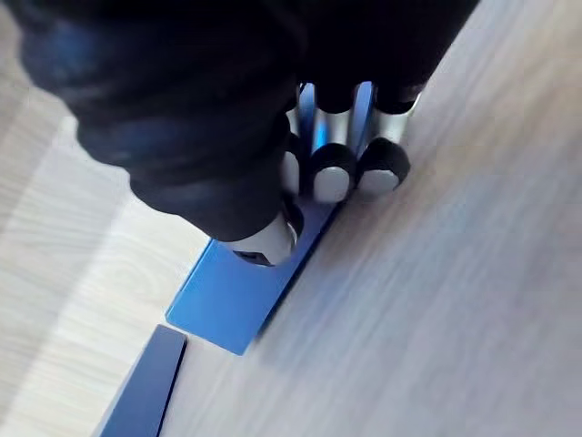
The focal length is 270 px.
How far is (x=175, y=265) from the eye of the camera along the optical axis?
36.9 centimetres

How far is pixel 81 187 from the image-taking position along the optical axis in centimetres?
33.2

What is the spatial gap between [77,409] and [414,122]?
0.52 metres

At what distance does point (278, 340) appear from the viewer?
0.17 metres

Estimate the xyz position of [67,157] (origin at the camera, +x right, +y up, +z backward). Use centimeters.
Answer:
(-26.3, 9.0, -32.6)

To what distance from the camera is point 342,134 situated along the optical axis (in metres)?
0.11

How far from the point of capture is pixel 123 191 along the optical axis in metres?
0.34

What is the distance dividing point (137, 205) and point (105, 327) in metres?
0.17

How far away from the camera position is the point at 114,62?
3.9 centimetres

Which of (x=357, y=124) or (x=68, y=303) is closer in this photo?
(x=357, y=124)

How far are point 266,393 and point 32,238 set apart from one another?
355mm

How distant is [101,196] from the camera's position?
13.31 inches

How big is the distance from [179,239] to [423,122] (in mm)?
317

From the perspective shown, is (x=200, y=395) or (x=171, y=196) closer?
(x=171, y=196)

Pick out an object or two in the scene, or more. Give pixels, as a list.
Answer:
- blue folder [227, 299]

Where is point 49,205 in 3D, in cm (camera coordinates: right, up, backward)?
(-28.6, 3.1, -32.6)

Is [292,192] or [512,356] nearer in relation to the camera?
[512,356]

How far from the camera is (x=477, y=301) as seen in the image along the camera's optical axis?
74mm
